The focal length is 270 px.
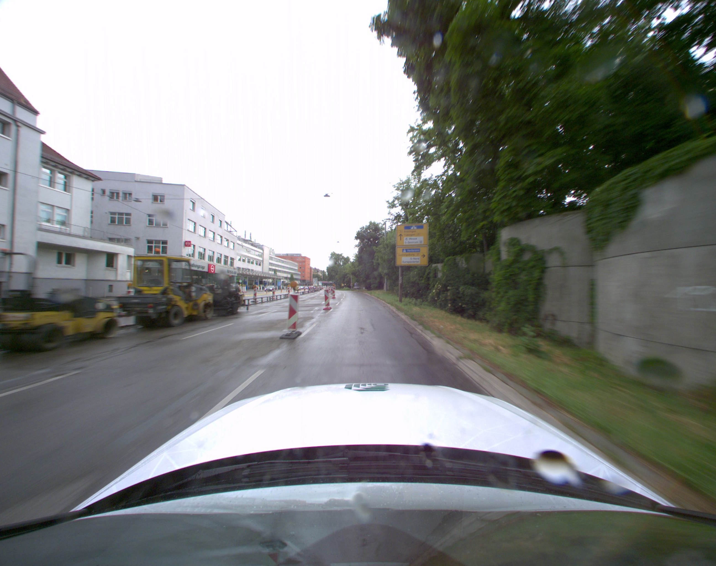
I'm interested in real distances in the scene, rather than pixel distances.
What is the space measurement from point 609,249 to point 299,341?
7.66m

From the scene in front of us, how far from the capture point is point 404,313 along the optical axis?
1224 centimetres

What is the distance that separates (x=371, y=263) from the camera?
5032 centimetres

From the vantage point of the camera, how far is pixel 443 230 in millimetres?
24653

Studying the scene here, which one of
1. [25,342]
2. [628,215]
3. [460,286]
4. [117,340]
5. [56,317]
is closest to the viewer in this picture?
[628,215]

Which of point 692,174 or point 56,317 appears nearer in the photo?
point 692,174

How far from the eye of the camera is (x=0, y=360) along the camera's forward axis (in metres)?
5.73

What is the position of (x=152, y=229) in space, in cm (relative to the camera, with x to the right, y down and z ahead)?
(-3204, -778, 4078)

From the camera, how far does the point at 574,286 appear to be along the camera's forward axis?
734 cm

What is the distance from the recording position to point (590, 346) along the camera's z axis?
658 centimetres

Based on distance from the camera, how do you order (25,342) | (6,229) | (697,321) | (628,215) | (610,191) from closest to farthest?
1. (697,321)
2. (628,215)
3. (610,191)
4. (25,342)
5. (6,229)

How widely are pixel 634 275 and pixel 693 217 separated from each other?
1160mm

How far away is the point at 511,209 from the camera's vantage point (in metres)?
8.41

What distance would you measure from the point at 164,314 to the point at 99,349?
3.28 metres

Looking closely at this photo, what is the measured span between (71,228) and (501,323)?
1658 inches

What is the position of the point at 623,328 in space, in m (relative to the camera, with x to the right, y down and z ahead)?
(4.90, 0.87, 5.05)

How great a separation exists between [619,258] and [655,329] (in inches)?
56.1

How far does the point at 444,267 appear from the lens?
19028 millimetres

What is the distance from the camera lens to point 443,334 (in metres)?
7.37

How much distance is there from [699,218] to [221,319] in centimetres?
1429

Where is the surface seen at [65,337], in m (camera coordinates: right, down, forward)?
(-7.65, 1.42, 6.89)

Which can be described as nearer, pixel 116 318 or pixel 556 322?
pixel 556 322
